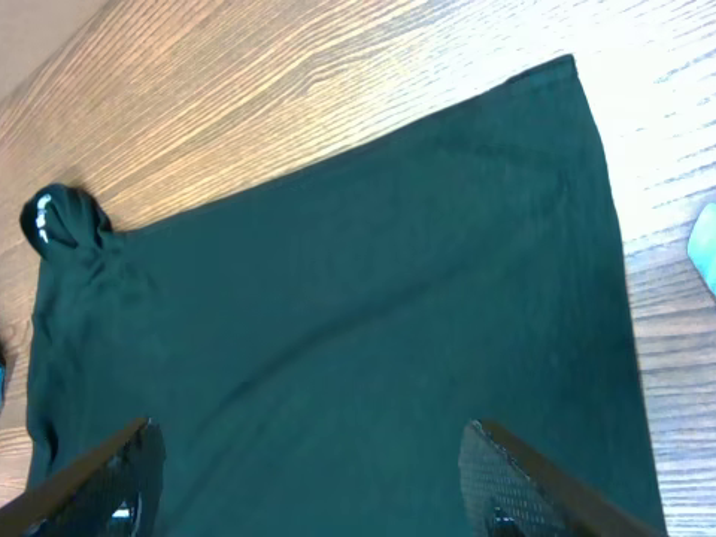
From where the picture was taken, pixel (243, 208) is about 15.0 in away.
Along the camera's viewing axis, pixel (451, 63) is 11.9 in out.
Depth-wise, of pixel (378, 272) and pixel (621, 111), the nearer is pixel (621, 111).
